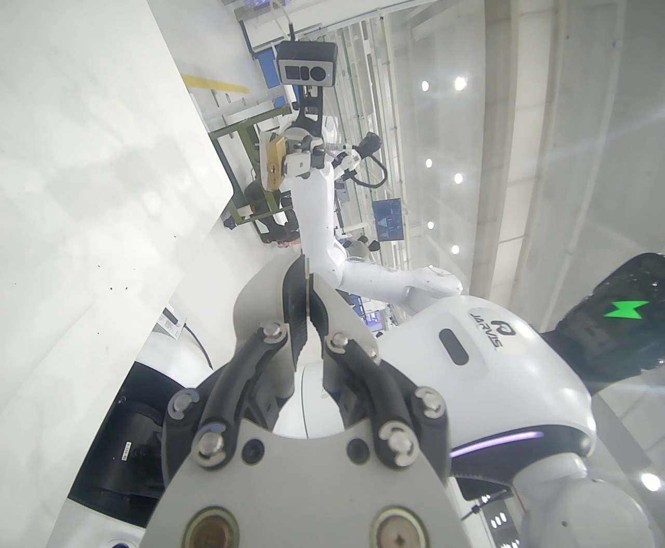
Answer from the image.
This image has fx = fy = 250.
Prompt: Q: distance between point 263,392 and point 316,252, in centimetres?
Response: My estimate is 49.9cm.

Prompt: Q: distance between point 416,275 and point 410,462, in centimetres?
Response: My estimate is 61.0cm.

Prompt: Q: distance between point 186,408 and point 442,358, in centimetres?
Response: My estimate is 39.7cm.

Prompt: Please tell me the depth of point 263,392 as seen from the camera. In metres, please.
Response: 0.086m from the camera.

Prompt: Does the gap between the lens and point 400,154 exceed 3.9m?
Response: yes

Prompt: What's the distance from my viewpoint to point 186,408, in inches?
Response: 2.8in, roughly.

